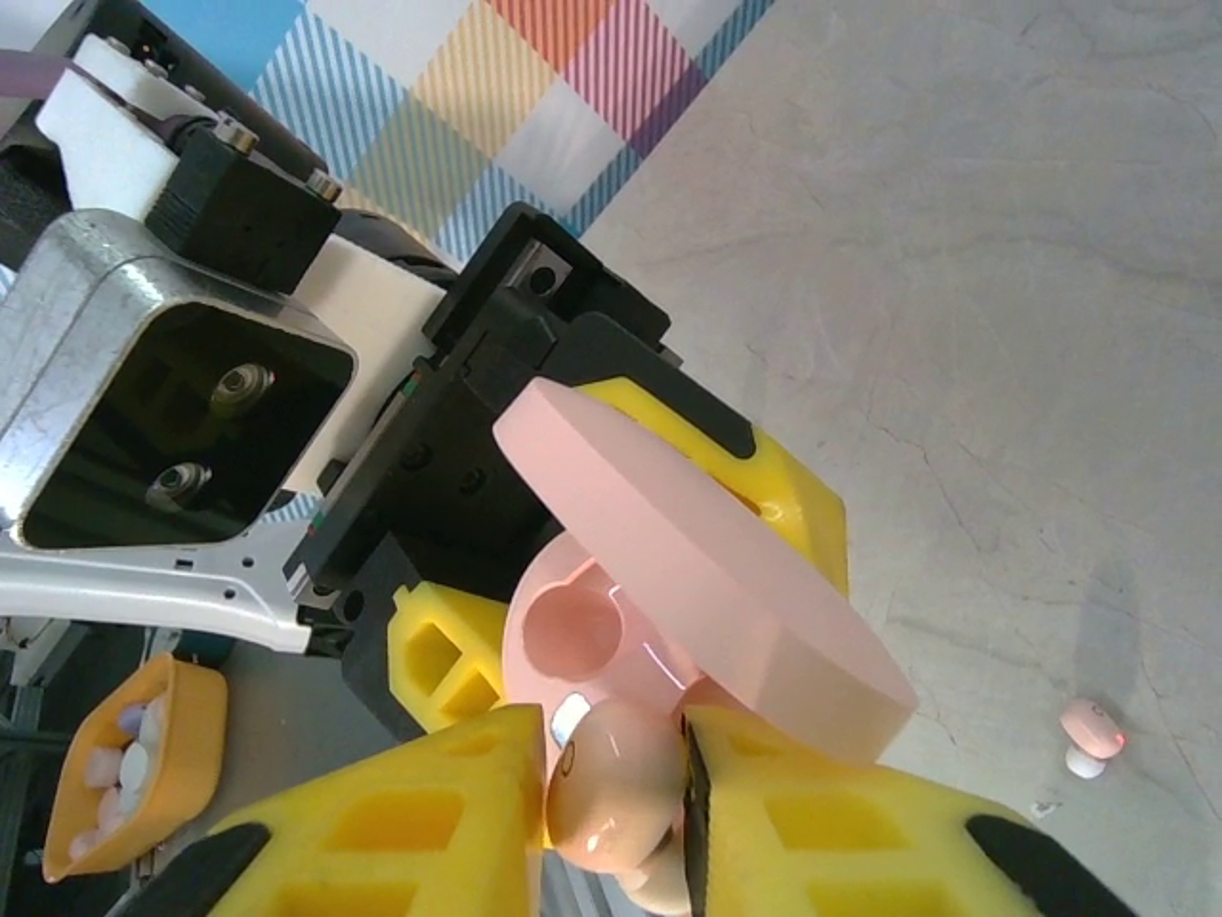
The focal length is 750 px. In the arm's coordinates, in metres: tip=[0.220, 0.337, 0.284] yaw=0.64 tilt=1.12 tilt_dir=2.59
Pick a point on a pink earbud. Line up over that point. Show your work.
Pink earbud: at (615, 774)
Spot straight below the gripper: (614, 744)
Offset right in the image ~ 0.007 m
Offset up in the image ~ -0.005 m
Image right, in the arm's axes = (cos(yaw), sin(yaw)) = (cos(0.64), sin(0.64)) = (0.802, 0.597)
Image up, in the arm's axes = (-sin(yaw), cos(yaw)) = (-0.597, 0.802)
Move = offset right * image right + offset up * image up = 0.007 * (0.802, 0.597) + (-0.005) * (-0.597, 0.802) = (0.009, 0.000) m
Goal = tip + move = (0.220, 0.337) + (0.009, 0.000) = (0.229, 0.337) m
Distance to move = sqrt(0.009**2 + 0.000**2) = 0.009 m
Lined up to begin with (within 0.02 m)? 0.009 < 0.02, so yes
